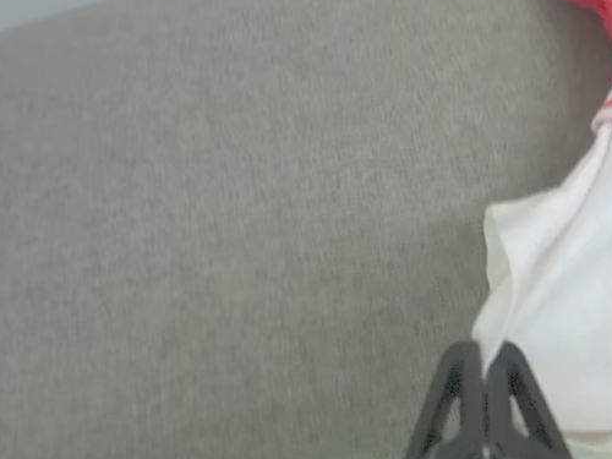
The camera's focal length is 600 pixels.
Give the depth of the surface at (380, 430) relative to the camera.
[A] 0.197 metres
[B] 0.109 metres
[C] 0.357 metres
A
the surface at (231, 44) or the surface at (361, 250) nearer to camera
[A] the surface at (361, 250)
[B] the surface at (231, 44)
A
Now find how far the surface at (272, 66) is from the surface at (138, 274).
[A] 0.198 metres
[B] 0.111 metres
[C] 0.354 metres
B
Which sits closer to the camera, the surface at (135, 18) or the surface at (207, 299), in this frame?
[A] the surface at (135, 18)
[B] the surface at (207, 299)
B
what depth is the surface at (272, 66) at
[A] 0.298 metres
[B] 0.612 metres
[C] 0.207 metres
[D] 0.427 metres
A
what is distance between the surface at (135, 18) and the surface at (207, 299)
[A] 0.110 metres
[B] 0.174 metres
B
